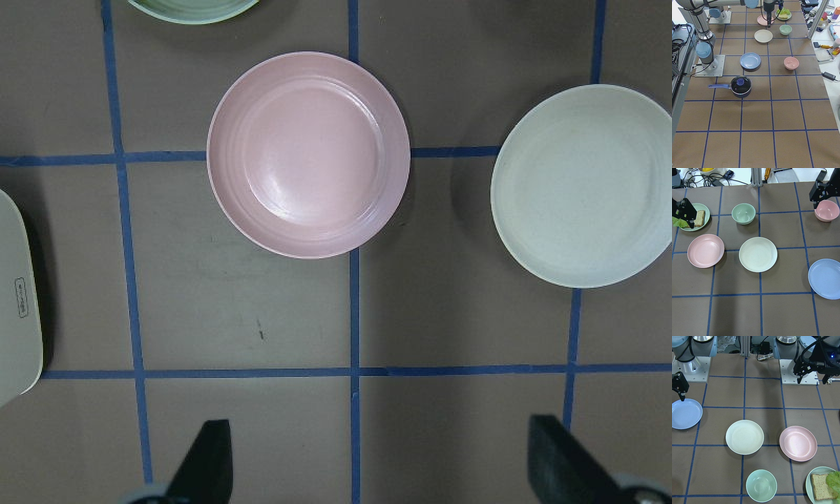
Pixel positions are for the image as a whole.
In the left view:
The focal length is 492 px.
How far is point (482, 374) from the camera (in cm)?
55.6
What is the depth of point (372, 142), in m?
0.502
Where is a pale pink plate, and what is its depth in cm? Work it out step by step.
Pixel: (307, 155)
Edges: (309, 51), (309, 259)
Size in pixels = 259 - 51 = 208 px
Physical size ≈ 20.6 cm
Depth = focal length · physical size / size in pixels = 492 · 20.6 / 208 = 48.7 cm
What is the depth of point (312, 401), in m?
0.564
